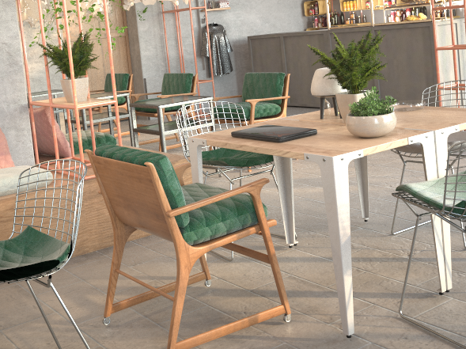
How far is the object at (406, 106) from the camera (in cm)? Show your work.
Endpoints: (393, 107), (422, 105)
Actual size ~ 17.8 cm
Size in pixels = sqrt((422 - 393)**2 + (107 - 105)**2) = 29 px
Focal length ~ 700 px
Depth = focal length * actual size / size in pixels = 700 * 17.8 / 29 = 429.7 cm
